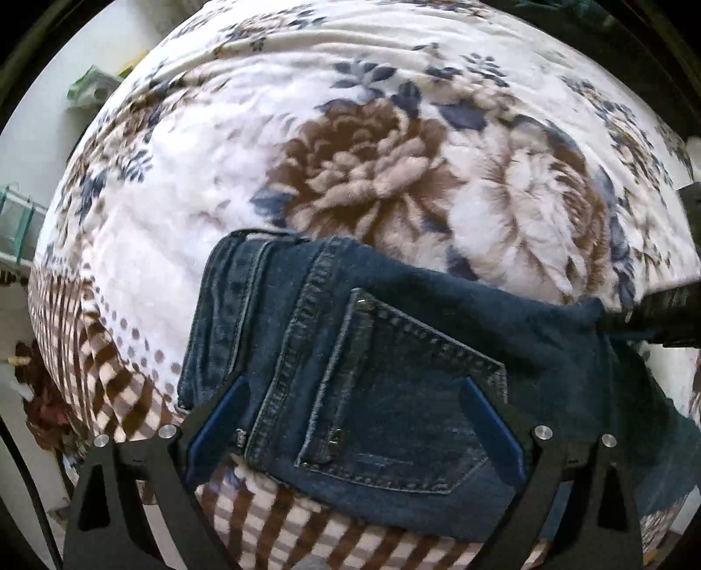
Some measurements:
Give me the depth of the spot at (279, 298). Roughly is fine.
6 inches.
The spot at (199, 479) nearer to the lens than the spot at (524, 321)?
yes
Depth reading at the spot at (267, 344)? Roughly is fine.
The depth is 6 inches.
Work out how far the spot at (524, 321) is from the spot at (578, 223). Roughly is fine.
Best guess: 5 inches.
